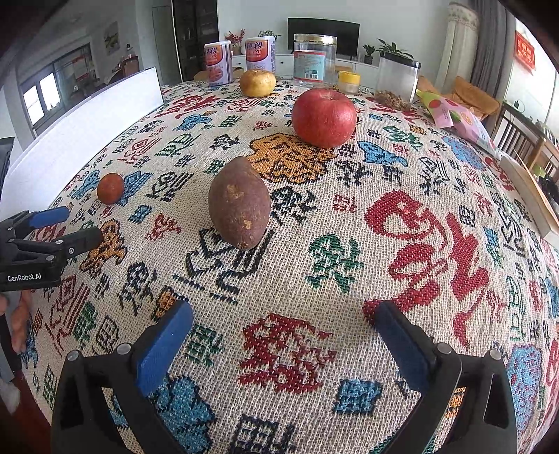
- If a cord tied at the lens exactly reached the yellow-brown round fruit at <257, 82>, would it be too short for the red apple?
- No
- Suppose an object were set at the exact midpoint of the brown sweet potato and the red apple. Would it show up right of the brown sweet potato in the image?
- Yes
- Splitting the image with a vertical line between the brown sweet potato and the red apple, is the red apple in the left or right part?
- Right
- If the screen darkens row by row starting at the top, which of the small orange tangerine at <110, 188> or the yellow-brown round fruit at <257, 82> goes dark first?
- The yellow-brown round fruit
- In Hebrew reading order, which of the small orange tangerine at <110, 188> or the yellow-brown round fruit at <257, 82> would be read first?
- The yellow-brown round fruit
